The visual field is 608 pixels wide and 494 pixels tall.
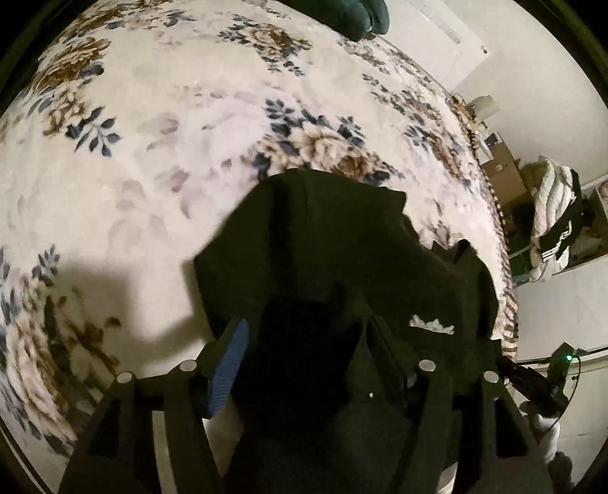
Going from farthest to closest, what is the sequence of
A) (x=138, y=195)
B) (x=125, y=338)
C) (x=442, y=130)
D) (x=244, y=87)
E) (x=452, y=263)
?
(x=442, y=130)
(x=452, y=263)
(x=244, y=87)
(x=138, y=195)
(x=125, y=338)

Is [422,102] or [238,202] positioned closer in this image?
[238,202]

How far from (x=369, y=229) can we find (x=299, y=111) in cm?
17.1

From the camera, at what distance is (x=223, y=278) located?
0.494 feet

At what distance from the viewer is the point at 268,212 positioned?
0.180 metres

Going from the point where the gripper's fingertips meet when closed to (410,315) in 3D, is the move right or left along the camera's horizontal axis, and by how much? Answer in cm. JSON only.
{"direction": "right", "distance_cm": 11.4}

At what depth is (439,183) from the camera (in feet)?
1.191

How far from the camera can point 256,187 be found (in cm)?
18.9

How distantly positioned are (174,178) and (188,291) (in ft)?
0.309

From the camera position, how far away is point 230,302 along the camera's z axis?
0.148 m

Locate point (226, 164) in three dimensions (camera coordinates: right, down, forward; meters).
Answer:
(-0.070, -0.083, 0.186)

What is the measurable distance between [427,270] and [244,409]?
232mm

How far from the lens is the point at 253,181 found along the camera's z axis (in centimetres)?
19.3

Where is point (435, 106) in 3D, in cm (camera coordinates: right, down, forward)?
(44.3, -52.0, 58.2)

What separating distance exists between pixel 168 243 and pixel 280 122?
0.174 m

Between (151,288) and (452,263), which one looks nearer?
(151,288)

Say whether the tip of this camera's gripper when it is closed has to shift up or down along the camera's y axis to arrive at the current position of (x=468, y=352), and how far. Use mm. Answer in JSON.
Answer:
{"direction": "down", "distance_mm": 103}

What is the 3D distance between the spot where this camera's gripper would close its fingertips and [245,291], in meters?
0.050

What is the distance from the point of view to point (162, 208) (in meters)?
0.153

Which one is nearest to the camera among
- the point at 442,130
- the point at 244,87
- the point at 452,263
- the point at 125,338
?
the point at 125,338

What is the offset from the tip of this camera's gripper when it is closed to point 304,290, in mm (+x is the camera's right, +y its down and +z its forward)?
(-1, -10, 42)

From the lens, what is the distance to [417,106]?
18.60 inches

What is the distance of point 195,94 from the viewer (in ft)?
0.617

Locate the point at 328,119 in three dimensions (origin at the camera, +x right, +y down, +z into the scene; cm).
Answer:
(2.9, -18.1, 26.7)

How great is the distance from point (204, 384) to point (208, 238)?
0.400 feet

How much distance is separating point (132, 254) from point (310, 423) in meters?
0.181
